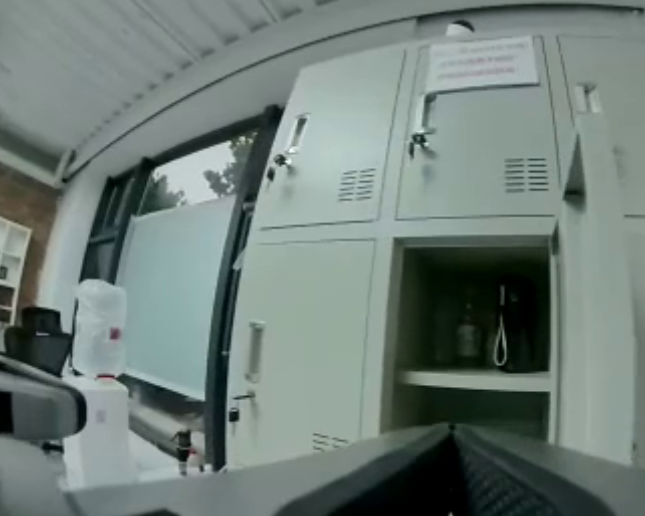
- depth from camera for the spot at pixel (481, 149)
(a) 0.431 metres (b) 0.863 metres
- (a) 0.431 metres
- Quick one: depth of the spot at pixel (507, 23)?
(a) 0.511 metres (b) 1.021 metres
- (b) 1.021 metres
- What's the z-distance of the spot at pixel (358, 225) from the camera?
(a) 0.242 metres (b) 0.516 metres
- (b) 0.516 metres
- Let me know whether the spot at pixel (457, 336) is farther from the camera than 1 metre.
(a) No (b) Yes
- (a) No
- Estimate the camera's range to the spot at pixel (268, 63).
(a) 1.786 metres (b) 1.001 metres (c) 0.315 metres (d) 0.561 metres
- (a) 1.786 metres
